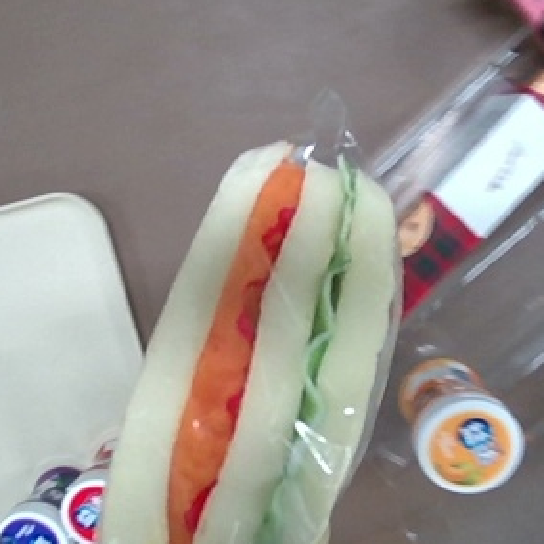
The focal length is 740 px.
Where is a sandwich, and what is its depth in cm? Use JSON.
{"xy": [259, 387], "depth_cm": 15.6}
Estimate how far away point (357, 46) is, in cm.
50.7
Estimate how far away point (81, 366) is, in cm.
57.3
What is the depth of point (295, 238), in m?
0.17
